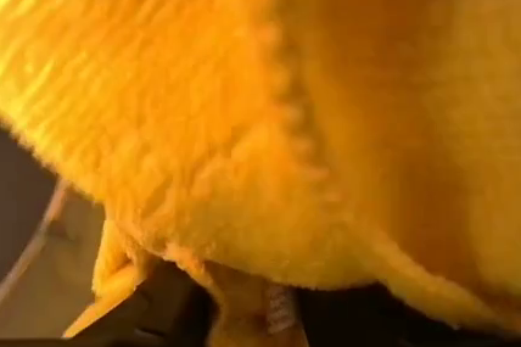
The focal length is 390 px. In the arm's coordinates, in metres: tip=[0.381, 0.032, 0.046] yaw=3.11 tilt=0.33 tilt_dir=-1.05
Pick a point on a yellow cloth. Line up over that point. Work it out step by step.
Yellow cloth: at (321, 124)
Going straight down, the gripper lands at: (250, 255)
Offset right in the image ~ 0.015 m
Offset up in the image ~ 0.032 m
Image right, in the arm's axes = (cos(yaw), sin(yaw)) = (cos(3.11), sin(3.11)) = (-1.000, 0.032)
Image up, in the arm's axes = (-sin(yaw), cos(yaw)) = (-0.032, -1.000)
Move = offset right * image right + offset up * image up = 0.015 * (-1.000, 0.032) + 0.032 * (-0.032, -1.000) = (-0.016, -0.032) m
Target = tip + move = (0.381, 0.032) + (-0.016, -0.032) = (0.365, 0.000) m
Length of the move = sqrt((-0.016)**2 + (-0.032)**2) = 0.036 m
Lined up before the move (within 0.02 m)? 0.036 >= 0.02, so no
